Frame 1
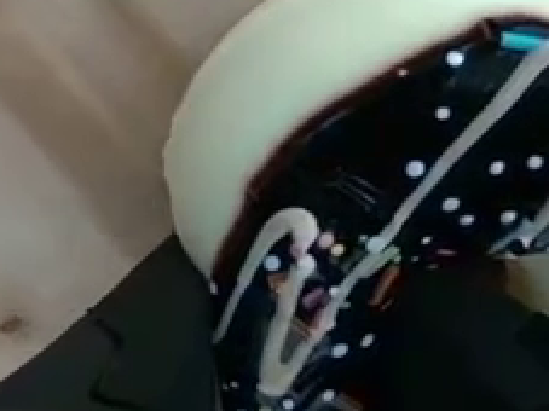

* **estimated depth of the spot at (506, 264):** 0.08 m
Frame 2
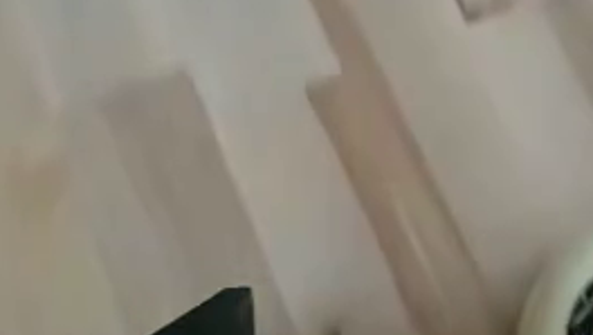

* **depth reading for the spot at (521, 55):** 0.23 m
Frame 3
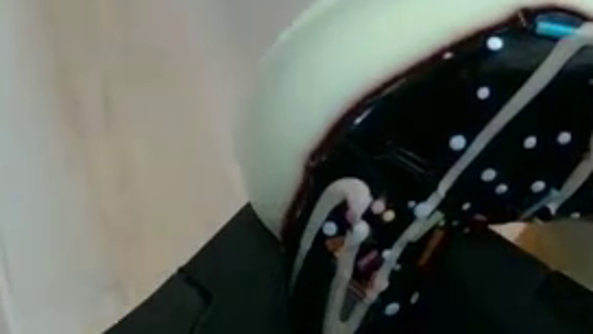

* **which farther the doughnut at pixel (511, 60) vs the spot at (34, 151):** the spot at (34, 151)
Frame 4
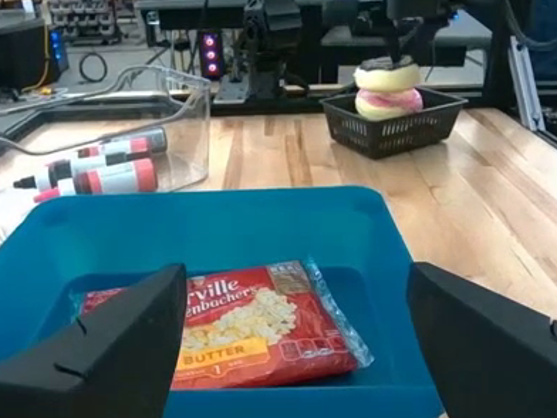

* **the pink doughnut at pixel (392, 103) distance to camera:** 0.56 m
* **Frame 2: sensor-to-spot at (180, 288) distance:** 0.21 m
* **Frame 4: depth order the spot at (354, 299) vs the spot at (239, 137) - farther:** the spot at (239, 137)
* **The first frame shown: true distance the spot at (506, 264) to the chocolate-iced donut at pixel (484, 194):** 0.01 m
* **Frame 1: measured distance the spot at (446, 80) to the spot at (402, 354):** 0.03 m
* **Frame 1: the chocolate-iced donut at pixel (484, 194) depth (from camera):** 0.08 m
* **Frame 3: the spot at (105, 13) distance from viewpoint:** 0.21 m
